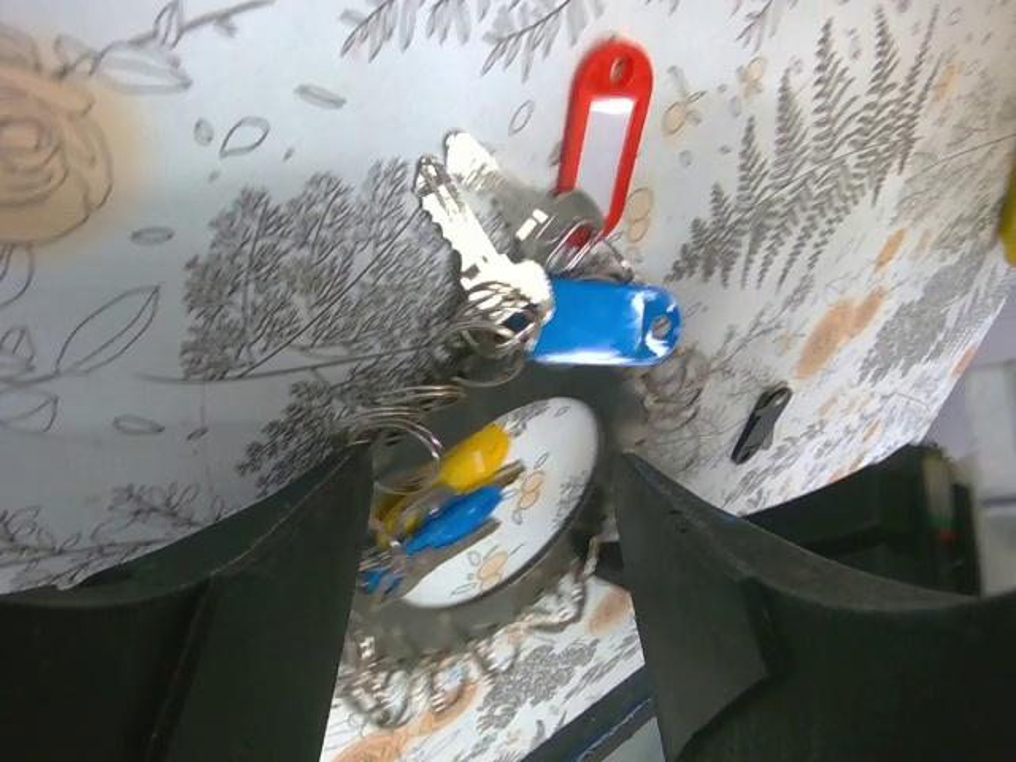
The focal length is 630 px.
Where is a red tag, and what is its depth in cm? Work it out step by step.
Pixel: (611, 91)
Edges: (591, 195), (621, 41)
Span in pixels = sqrt((621 - 591)**2 + (195 - 41)**2) = 157 px
Actual span ~ 3.5 cm
Distance = focal length * actual span / span in pixels = 630 * 3.5 / 157 = 14.0 cm
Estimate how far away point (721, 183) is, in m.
0.193
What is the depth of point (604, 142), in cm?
15.3
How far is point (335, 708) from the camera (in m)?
0.208
